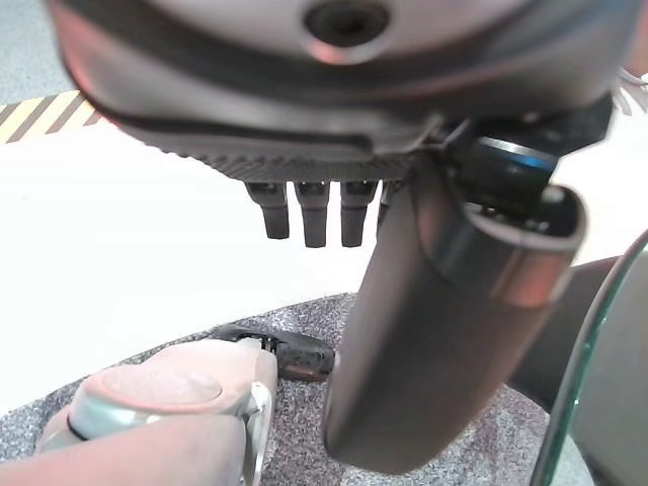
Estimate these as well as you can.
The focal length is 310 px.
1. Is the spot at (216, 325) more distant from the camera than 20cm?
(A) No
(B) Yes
(B) Yes
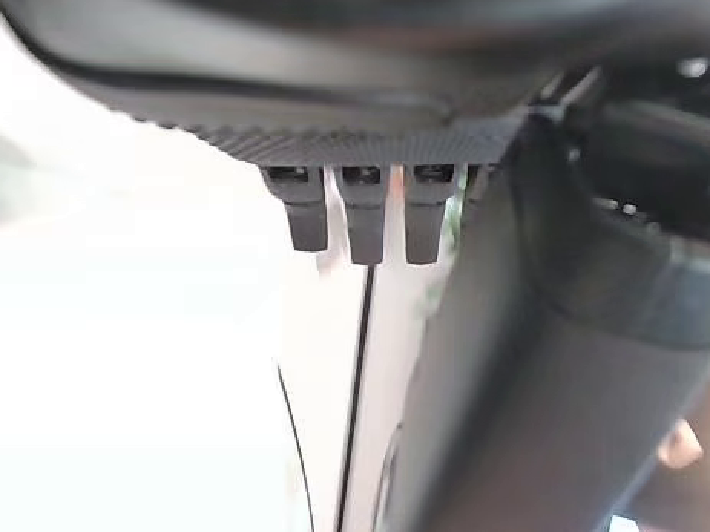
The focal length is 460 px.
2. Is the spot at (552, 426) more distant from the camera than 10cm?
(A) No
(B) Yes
(A) No
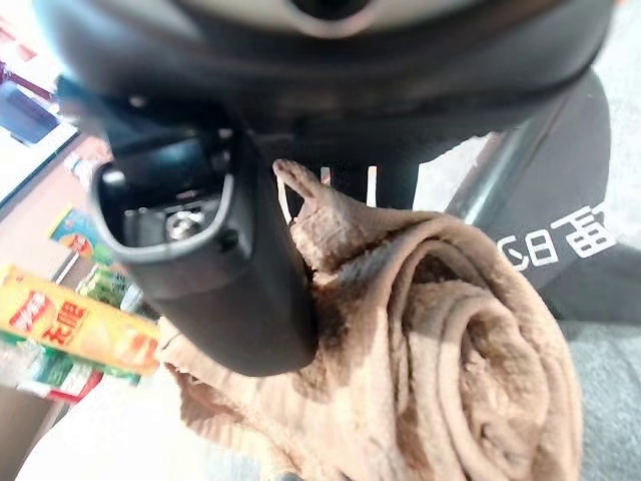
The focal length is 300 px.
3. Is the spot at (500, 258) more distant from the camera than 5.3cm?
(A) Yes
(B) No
(A) Yes
